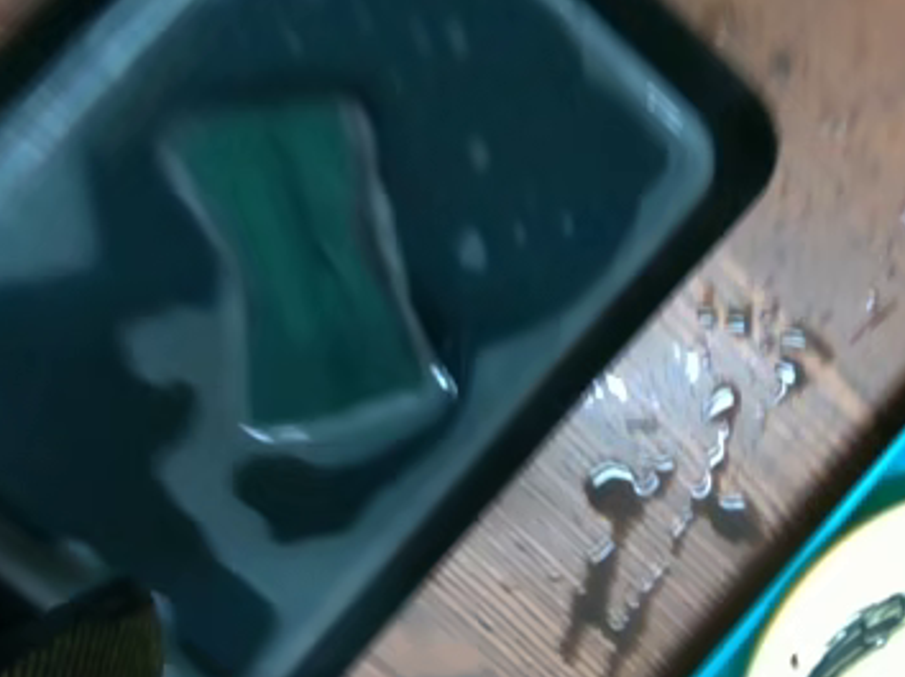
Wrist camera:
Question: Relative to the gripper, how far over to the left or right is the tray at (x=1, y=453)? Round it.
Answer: Left 17 cm

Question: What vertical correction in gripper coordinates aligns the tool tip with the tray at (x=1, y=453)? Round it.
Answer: Down 7 cm

